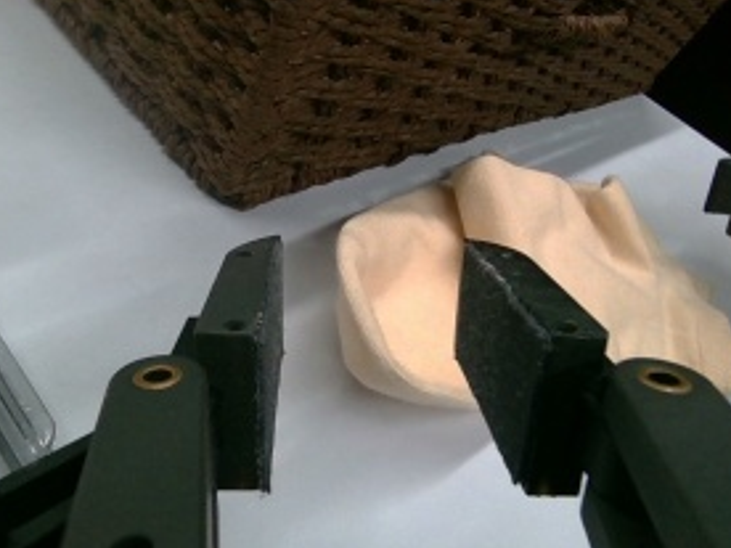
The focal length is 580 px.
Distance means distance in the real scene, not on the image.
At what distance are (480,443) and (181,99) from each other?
0.136m

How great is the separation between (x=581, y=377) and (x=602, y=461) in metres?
0.010

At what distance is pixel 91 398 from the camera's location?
4.88 inches

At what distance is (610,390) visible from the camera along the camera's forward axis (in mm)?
71

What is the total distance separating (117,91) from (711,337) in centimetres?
24.5

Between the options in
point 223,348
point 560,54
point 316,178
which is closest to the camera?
point 223,348

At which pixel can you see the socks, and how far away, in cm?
(584,244), 22.4 cm

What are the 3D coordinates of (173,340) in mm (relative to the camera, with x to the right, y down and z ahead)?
(-49, 17, 143)

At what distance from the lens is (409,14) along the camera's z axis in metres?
0.173

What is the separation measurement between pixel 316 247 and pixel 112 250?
0.065 metres

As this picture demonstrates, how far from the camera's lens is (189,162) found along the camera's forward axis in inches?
7.14

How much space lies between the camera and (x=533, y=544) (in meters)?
0.150

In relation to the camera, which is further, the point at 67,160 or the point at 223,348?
the point at 67,160

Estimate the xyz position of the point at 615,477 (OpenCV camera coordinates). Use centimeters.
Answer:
(2.9, 2.4, 7.0)

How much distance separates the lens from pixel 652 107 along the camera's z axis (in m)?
0.426

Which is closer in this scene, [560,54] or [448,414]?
[448,414]

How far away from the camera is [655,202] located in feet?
1.067

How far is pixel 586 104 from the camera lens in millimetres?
365
